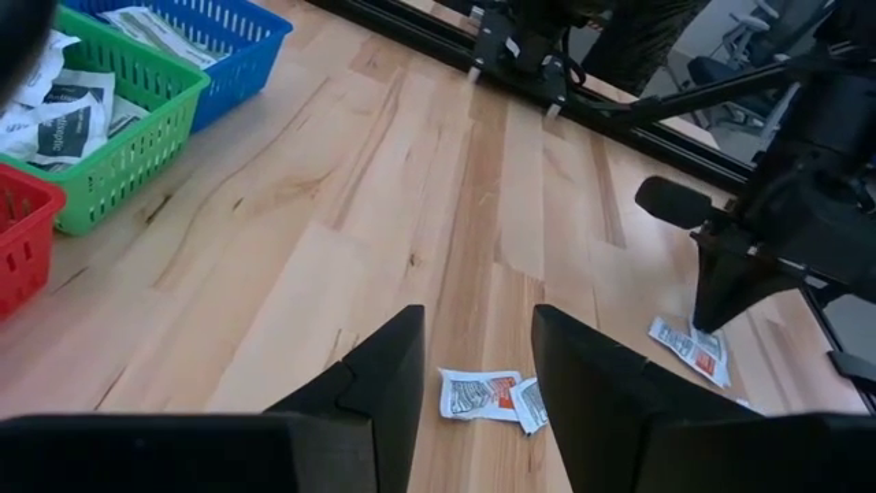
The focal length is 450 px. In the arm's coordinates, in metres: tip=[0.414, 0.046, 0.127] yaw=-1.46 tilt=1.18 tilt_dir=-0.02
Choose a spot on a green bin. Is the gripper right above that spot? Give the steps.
Green bin: pixel (84, 126)
Spot straight below the gripper: below the image
Gap right in the image ≈ -0.181 m
Gap up in the image ≈ 0.144 m
Image right, in the arm's axes = (cos(yaw), sin(yaw)) = (cos(-1.46), sin(-1.46)) = (0.111, -0.994)
Image up, in the arm's axes = (-sin(yaw), cos(yaw)) = (0.994, 0.111)
Move = gap right × image right + gap up × image up = -0.181 × (0.111, -0.994) + 0.144 × (0.994, 0.111) = (0.123, 0.196) m
New position = tip + move = (0.414, 0.046) + (0.123, 0.196) = (0.537, 0.242) m
Length of the move = √(0.123² + 0.196²) = 0.231 m
Lined up (within 0.02 m)? 0.231 ≥ 0.02, so no
